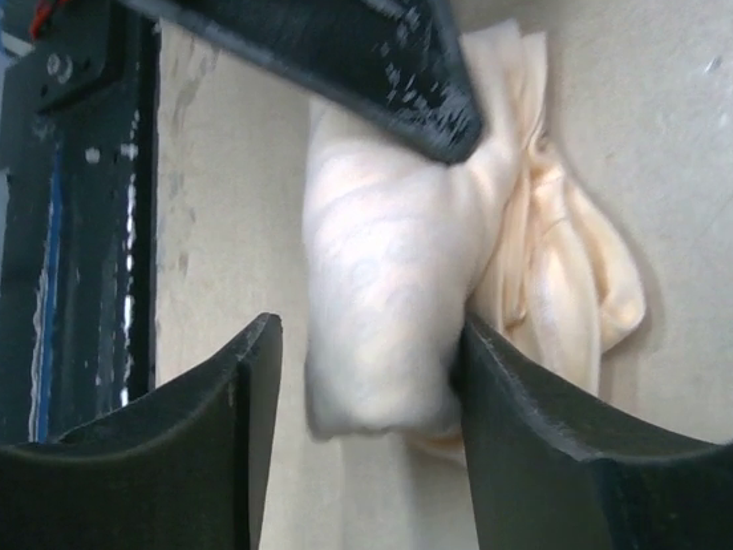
Query: Robot, is the underwear at [399, 270] under 1 centimetre from your finger tips? Yes or no?
Result: No
